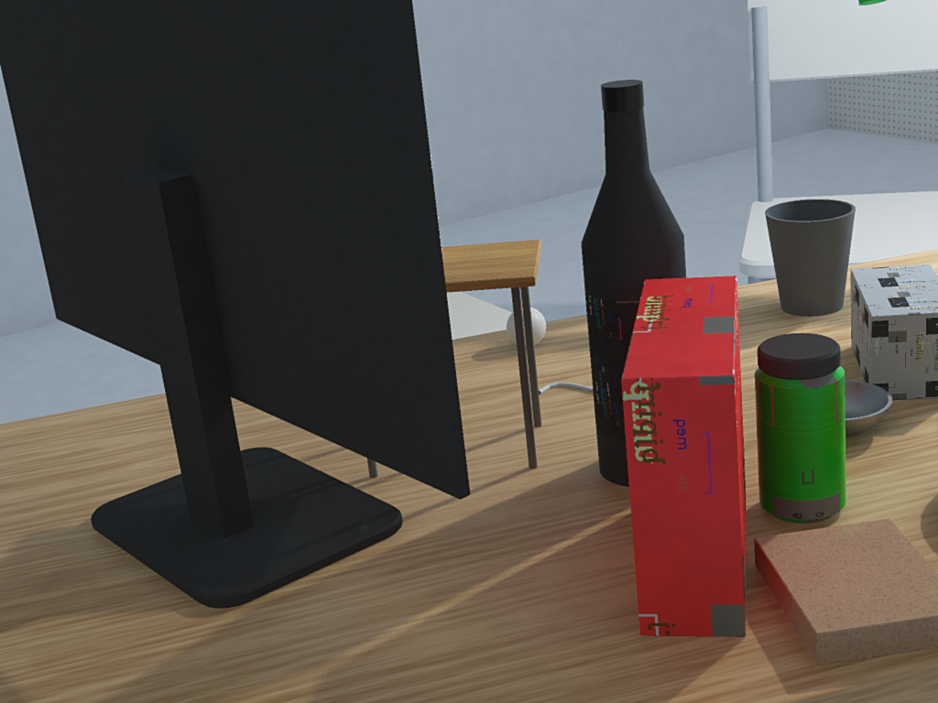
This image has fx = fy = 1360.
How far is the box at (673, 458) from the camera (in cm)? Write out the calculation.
Physical span ≈ 7.2 cm
Opposite edges: (627, 460), (744, 455)
Span in the image = sqrt((744 - 627)^2 + (460 - 455)^2) = 117 px
Distance = focal length * physical span / span in the image = 1360 * 7.2 / 117 = 83.7 cm
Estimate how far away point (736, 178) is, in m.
4.70
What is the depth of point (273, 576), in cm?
94.3
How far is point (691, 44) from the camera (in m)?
4.86
